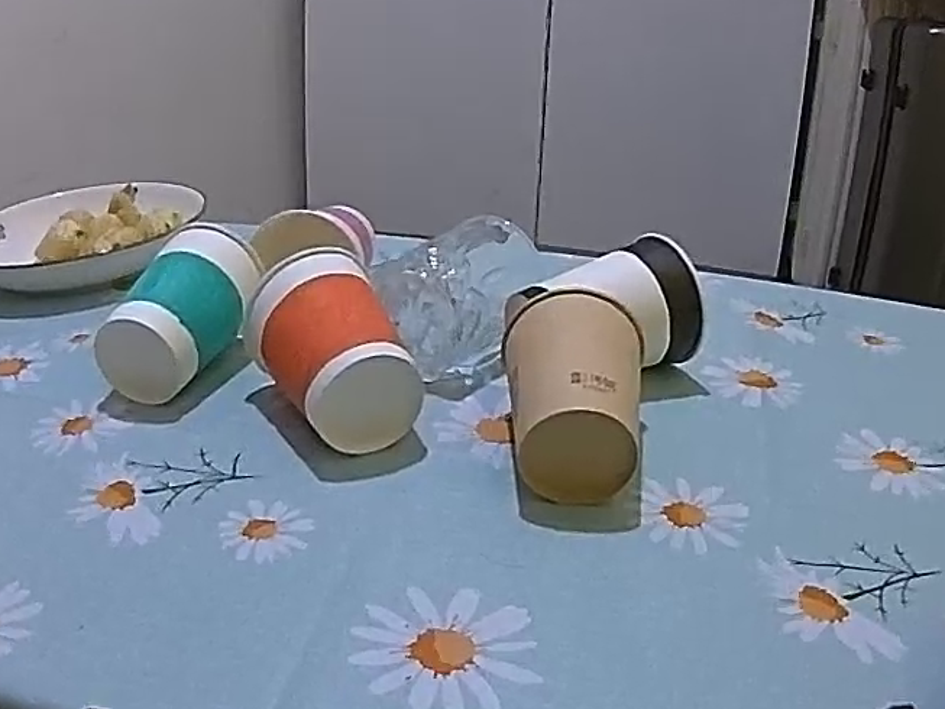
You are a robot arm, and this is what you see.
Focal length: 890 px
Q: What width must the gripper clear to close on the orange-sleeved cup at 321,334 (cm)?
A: It's about 6.1 cm across.
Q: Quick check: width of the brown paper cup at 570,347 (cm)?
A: Close to 5.4 cm.
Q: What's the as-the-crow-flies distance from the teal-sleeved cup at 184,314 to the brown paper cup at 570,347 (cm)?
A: Around 20.0 cm.
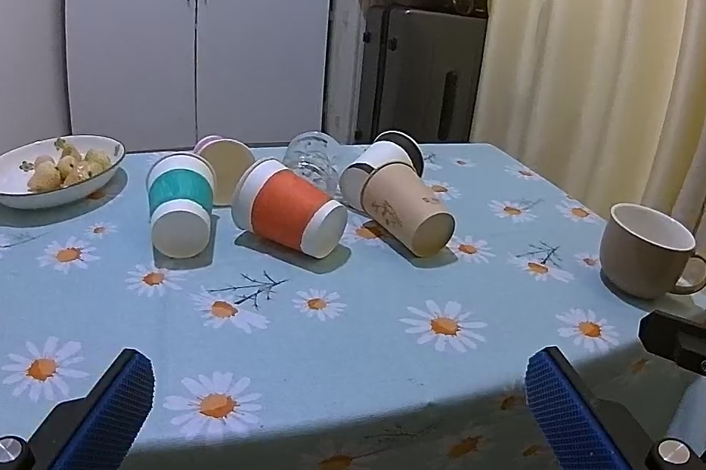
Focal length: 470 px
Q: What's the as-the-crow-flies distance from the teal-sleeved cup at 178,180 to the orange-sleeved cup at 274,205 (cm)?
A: Around 9.4 cm.
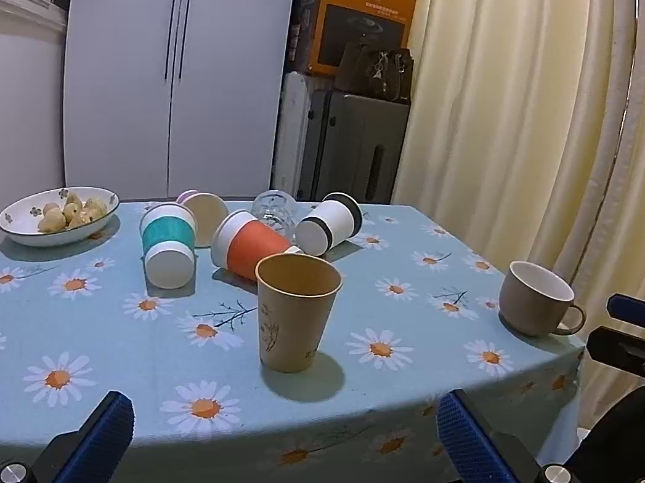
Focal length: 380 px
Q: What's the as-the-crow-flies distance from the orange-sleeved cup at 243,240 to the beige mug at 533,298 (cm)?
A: Around 35.4 cm.
